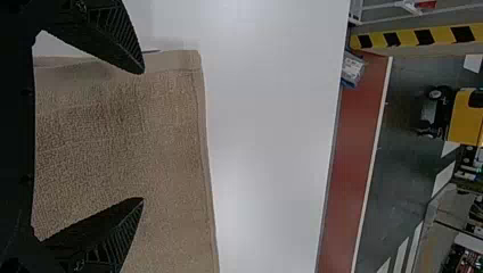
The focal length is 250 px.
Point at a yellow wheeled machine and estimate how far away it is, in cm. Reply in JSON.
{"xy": [451, 113], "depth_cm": 339.2}
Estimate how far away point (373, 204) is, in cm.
302.3
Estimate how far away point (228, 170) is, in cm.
30.8
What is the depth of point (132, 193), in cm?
23.2
